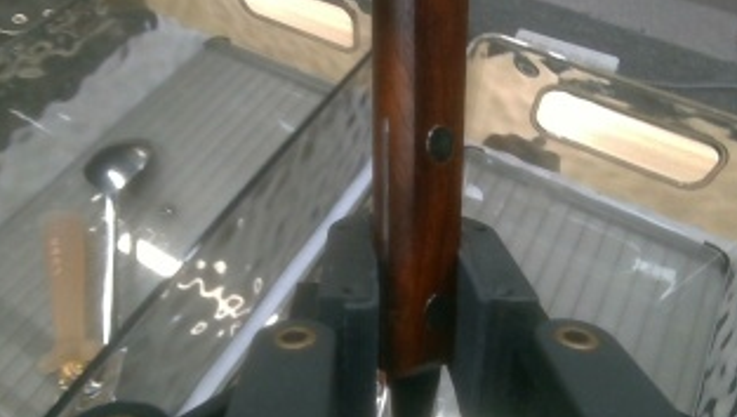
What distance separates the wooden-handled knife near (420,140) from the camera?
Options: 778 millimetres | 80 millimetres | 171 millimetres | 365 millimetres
80 millimetres
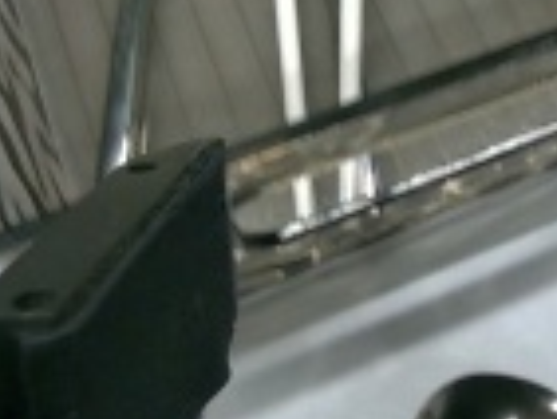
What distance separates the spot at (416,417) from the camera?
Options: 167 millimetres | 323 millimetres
167 millimetres
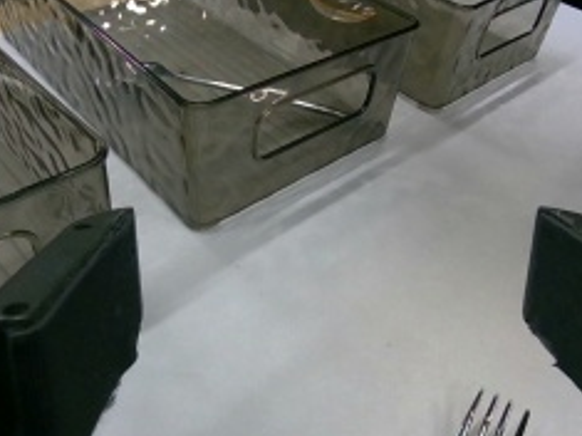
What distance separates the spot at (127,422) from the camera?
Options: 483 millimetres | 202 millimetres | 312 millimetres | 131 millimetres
202 millimetres
